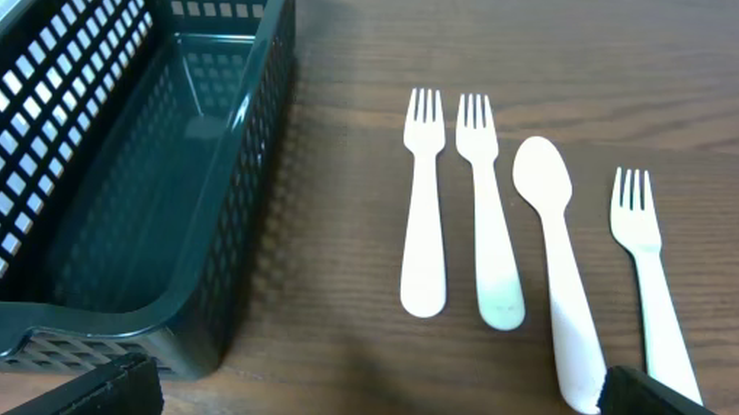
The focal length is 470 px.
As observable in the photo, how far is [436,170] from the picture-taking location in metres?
0.288

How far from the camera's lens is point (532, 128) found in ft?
1.026

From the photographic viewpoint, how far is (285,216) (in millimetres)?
263

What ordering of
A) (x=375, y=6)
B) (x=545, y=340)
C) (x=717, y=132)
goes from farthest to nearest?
1. (x=375, y=6)
2. (x=717, y=132)
3. (x=545, y=340)

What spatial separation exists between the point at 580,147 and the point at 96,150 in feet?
0.982

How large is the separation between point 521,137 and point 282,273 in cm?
17.8

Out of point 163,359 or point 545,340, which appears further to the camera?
point 545,340

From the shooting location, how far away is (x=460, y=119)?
12.43 inches

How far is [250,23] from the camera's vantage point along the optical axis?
1.158ft

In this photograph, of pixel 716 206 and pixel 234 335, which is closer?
pixel 234 335

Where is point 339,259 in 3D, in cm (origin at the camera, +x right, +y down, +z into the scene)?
(-1.6, 2.7, 24.6)

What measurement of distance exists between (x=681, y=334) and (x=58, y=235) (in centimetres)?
31.8

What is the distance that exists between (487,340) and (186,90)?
0.837 feet

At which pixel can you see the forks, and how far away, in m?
[423, 224], 0.260 m

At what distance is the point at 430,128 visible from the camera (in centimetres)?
30.7

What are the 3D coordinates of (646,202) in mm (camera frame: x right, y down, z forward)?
(163, -3, 273)

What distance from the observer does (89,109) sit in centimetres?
28.0

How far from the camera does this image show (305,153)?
0.295 m
